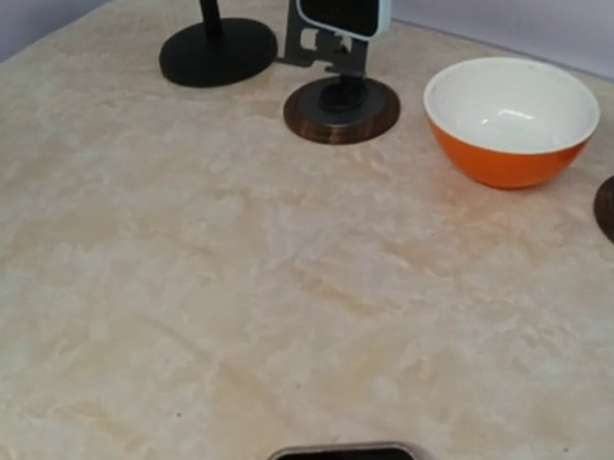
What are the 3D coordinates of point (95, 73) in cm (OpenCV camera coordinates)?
(-20.8, -15.5, 61.9)

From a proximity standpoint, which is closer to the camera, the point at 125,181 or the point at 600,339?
the point at 600,339

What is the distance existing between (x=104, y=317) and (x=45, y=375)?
0.167 feet

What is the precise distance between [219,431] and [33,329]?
0.475 ft

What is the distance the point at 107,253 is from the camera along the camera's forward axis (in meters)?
0.426

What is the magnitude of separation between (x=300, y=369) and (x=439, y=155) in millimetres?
206

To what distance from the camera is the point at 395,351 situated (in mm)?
346

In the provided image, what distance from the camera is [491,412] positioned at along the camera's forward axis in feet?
1.024

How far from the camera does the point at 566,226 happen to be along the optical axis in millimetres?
403

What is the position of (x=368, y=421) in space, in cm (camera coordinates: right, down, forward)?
(3.0, 9.6, 31.7)

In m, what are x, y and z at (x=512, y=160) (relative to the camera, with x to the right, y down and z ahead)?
(0.125, -0.043, 0.381)

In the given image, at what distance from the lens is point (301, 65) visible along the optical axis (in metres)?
0.482

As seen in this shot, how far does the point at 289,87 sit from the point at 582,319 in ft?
1.061

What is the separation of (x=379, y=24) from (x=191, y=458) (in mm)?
297

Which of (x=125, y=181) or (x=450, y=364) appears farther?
(x=125, y=181)

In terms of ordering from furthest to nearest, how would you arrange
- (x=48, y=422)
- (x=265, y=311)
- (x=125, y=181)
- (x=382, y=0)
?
(x=125, y=181) > (x=382, y=0) > (x=265, y=311) > (x=48, y=422)

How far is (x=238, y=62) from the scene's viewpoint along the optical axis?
1.884 feet

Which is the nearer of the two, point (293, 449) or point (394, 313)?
point (293, 449)

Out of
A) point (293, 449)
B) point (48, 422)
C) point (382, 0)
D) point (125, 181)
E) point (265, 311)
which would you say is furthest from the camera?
point (125, 181)

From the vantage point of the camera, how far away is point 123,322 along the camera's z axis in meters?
0.380

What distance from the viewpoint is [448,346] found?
0.345m

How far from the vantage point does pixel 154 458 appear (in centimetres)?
31.2

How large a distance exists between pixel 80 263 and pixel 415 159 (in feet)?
0.805
